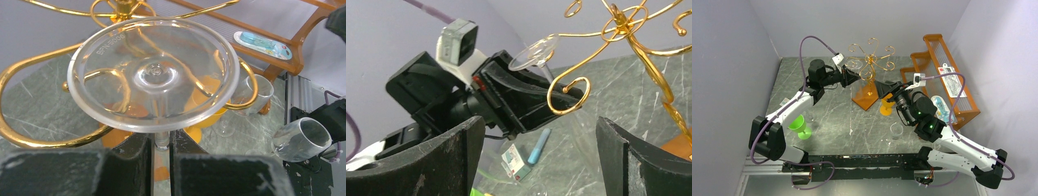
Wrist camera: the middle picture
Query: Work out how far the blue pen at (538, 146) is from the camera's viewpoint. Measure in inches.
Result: 28.5 inches
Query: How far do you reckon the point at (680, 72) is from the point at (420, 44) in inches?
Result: 28.5 inches
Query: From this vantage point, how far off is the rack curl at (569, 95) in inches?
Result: 11.7 inches
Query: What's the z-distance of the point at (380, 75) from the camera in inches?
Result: 27.9 inches
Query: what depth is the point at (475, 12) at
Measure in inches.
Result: 34.7 inches
